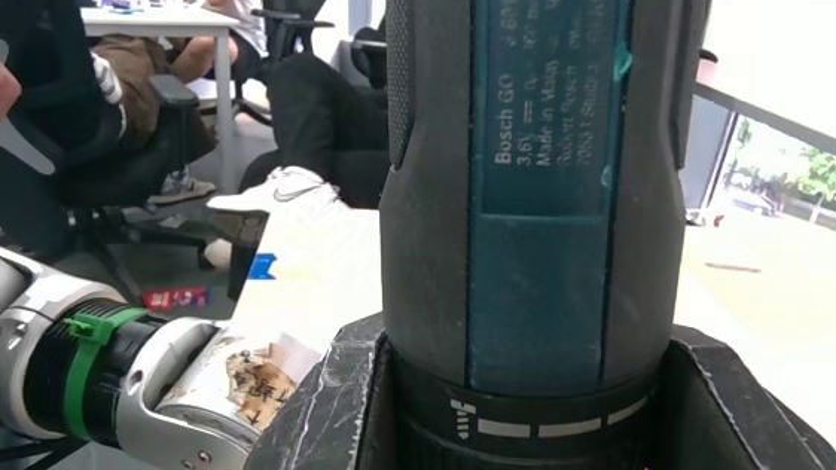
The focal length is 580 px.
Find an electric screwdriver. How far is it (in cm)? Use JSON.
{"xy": [543, 29], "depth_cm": 5.7}
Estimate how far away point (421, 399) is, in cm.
7.4
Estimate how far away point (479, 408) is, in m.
0.07
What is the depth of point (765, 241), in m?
0.65
